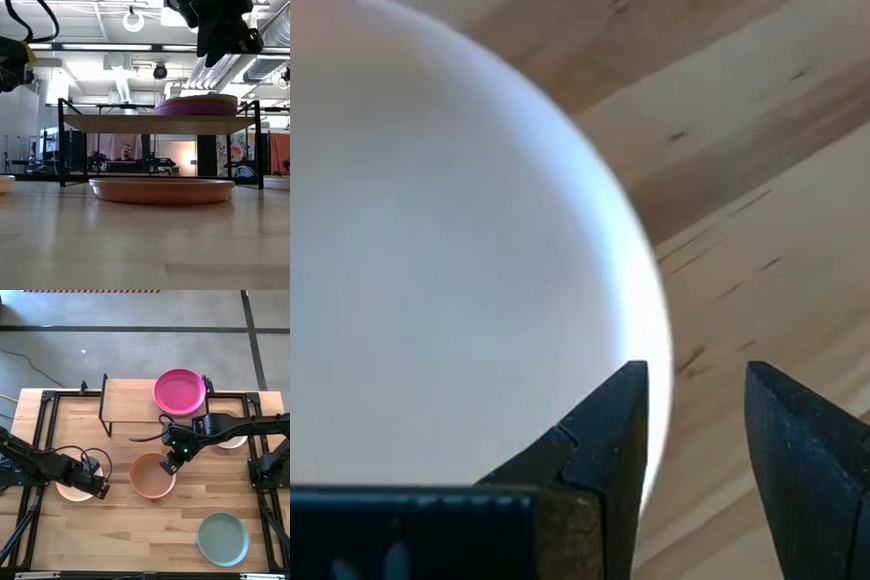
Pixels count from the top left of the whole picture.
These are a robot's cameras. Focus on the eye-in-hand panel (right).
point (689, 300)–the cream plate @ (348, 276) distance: 9.5 cm.
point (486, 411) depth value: 15.6 cm.
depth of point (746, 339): 16.2 cm.
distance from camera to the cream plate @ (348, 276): 14.9 cm.
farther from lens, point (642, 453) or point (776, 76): Point (776, 76).
